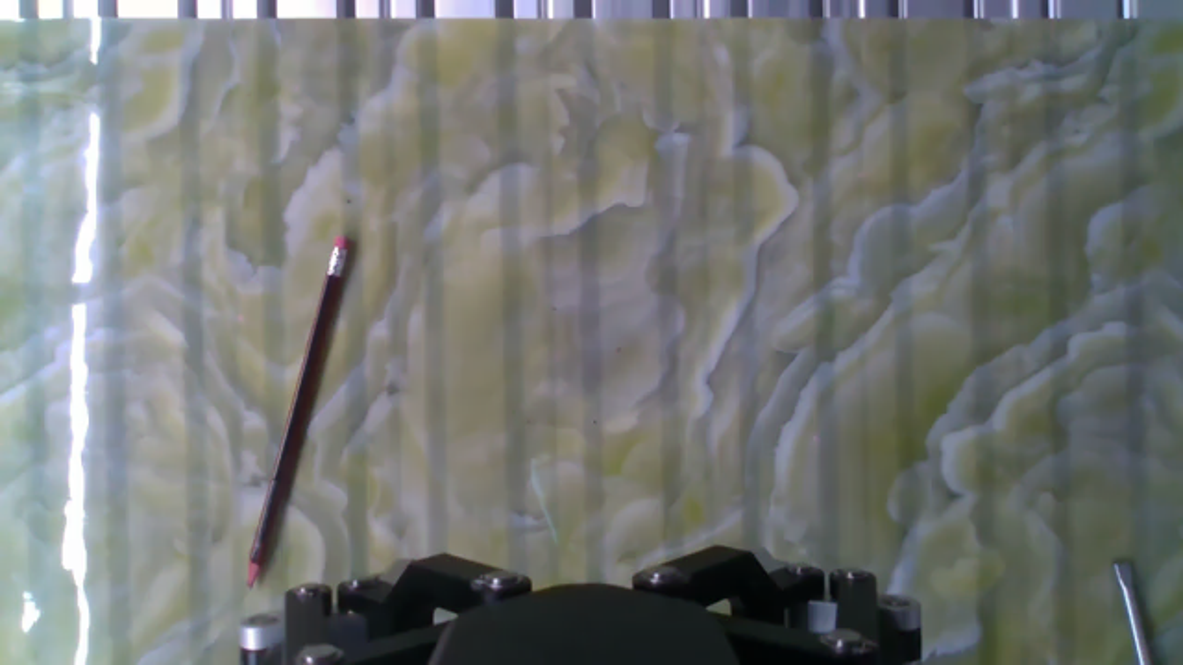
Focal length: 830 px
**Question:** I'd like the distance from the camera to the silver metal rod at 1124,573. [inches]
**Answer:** 16.9

